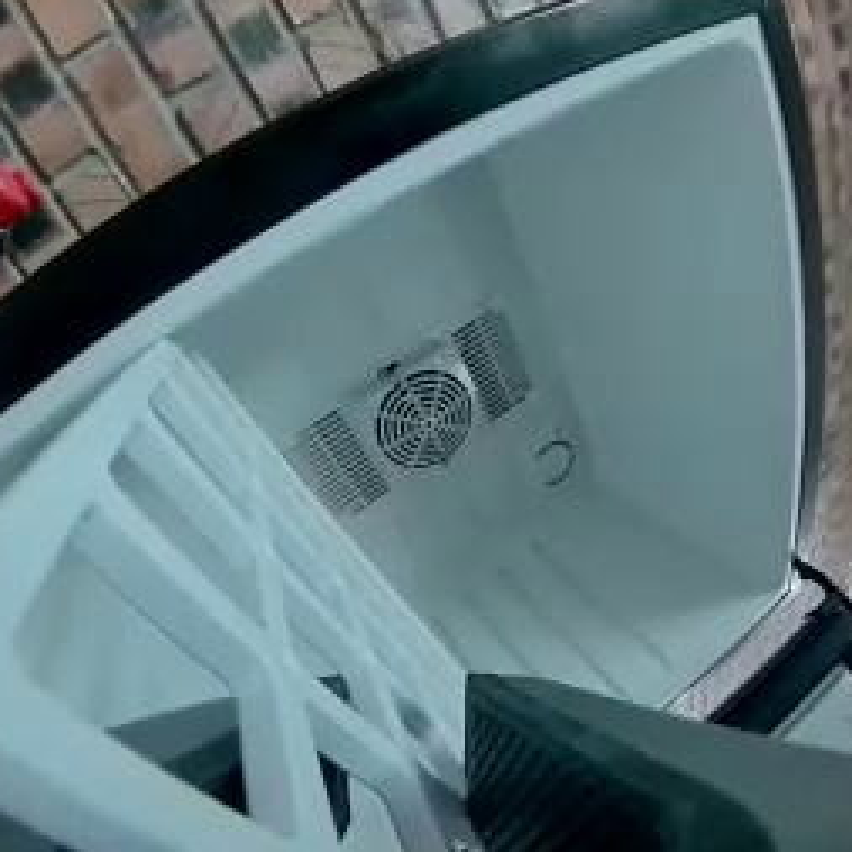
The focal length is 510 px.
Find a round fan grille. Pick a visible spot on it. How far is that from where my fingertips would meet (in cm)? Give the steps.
Where the fingertips would meet: at (428, 677), depth ~ 11.0 cm
Round fan grille: at (419, 412), depth ~ 38.6 cm
Ahead = object depth - fingertip depth = 38.6 - 11.0 = 27.6 cm
Right of the fingertips ~ 1.1 cm
Down from the fingertips ~ -7.8 cm
Total distance = sqrt(ahead**2 + right**2 + down**2) = sqrt(27.6**2 + 1.1**2 + (-7.8)**2) = 28.7 cm
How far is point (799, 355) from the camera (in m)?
0.21
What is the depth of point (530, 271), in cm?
37.2
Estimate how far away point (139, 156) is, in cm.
35.8
